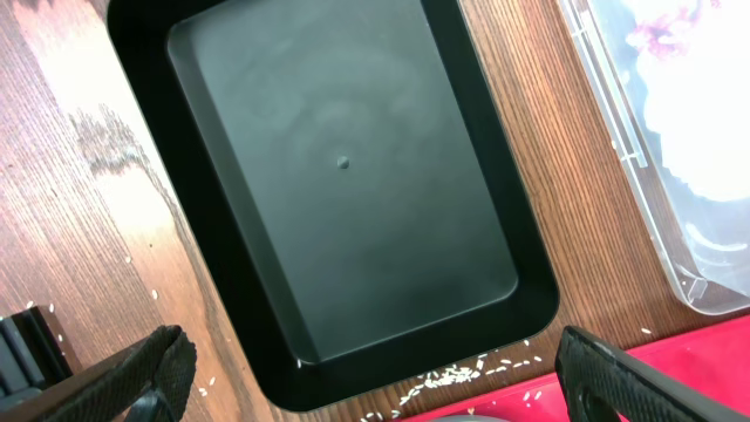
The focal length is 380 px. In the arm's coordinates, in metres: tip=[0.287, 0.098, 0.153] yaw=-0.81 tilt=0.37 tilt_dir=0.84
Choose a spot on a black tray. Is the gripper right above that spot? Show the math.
Black tray: at (316, 101)
Going straight down, the gripper lands at: (382, 240)
Gap right in the image ≈ -0.045 m
Gap up in the image ≈ 0.092 m
Image right, in the arm's axes = (cos(yaw), sin(yaw)) = (cos(-0.81), sin(-0.81)) = (0.689, -0.724)
Image up, in the arm's axes = (-sin(yaw), cos(yaw)) = (0.724, 0.689)
Move = gap right × image right + gap up × image up = -0.045 × (0.689, -0.724) + 0.092 × (0.724, 0.689) = (0.036, 0.096) m
Goal = tip + move = (0.287, 0.098) + (0.036, 0.096) = (0.323, 0.194) m
Distance to move = √(0.036² + 0.096²) = 0.103 m
Lined up (within 0.02 m)? 0.103 ≥ 0.02, so no
